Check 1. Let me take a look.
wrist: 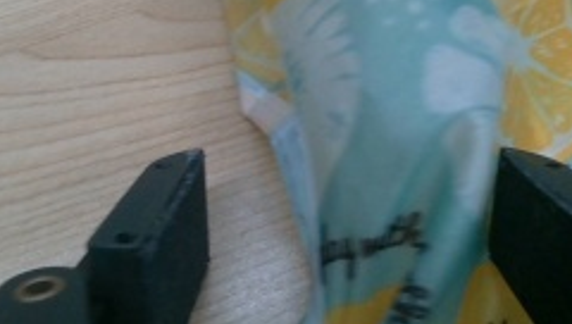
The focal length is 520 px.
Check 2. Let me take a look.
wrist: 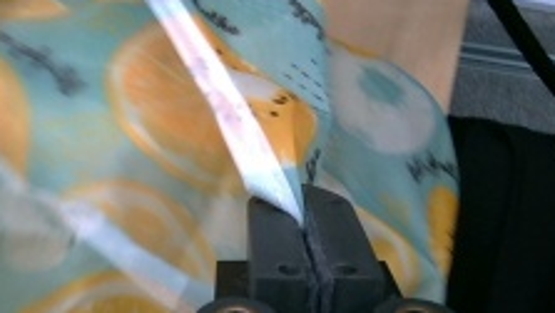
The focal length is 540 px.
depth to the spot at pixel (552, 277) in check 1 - 75 mm
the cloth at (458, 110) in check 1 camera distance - 77 mm
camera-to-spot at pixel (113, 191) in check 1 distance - 115 mm
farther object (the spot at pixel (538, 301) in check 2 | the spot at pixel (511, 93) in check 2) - The spot at pixel (511, 93) in check 2
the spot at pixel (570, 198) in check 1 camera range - 73 mm
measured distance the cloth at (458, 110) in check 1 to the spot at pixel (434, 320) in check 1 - 31 mm
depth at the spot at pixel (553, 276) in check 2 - 270 mm
